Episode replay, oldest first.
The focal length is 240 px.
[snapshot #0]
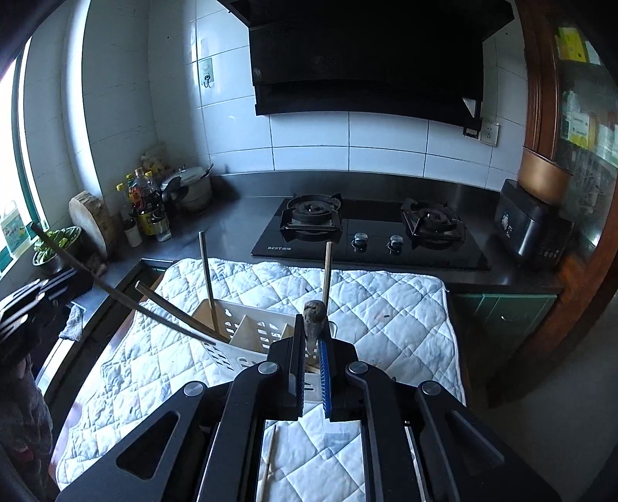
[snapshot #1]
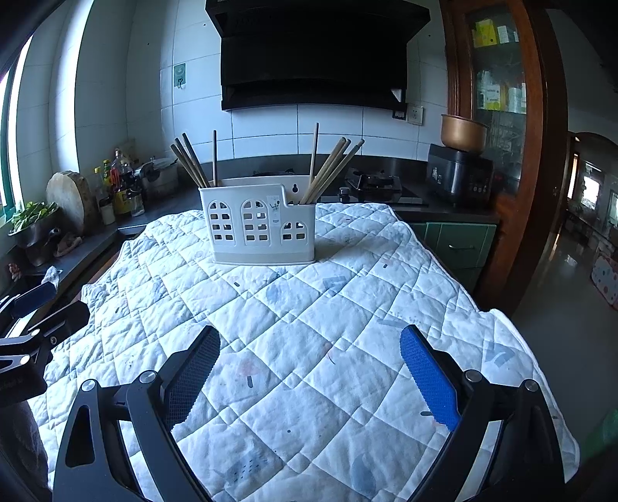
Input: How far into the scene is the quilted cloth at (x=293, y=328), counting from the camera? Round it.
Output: 29 cm
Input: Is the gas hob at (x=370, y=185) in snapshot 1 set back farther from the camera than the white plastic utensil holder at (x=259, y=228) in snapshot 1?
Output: yes
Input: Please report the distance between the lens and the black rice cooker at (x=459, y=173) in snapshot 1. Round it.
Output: 76 cm
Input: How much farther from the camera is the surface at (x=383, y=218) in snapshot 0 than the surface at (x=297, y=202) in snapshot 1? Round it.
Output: 42 cm
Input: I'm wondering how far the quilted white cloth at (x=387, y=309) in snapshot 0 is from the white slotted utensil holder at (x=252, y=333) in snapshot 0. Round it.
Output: 29 cm
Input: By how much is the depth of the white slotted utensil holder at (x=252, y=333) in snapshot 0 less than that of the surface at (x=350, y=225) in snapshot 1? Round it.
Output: 23 cm
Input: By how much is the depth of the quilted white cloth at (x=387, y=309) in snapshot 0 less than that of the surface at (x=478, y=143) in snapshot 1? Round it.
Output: 23 cm
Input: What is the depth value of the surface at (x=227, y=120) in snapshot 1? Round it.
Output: 100 cm
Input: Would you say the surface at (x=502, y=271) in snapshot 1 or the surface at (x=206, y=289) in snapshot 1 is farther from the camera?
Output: the surface at (x=502, y=271) in snapshot 1
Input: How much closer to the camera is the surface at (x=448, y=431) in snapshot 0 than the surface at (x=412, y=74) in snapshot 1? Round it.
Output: 84 cm
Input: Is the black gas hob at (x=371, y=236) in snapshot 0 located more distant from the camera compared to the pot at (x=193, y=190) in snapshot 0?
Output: no
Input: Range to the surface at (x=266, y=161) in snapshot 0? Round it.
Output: 100 cm
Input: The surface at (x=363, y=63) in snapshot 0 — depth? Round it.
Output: 60 cm
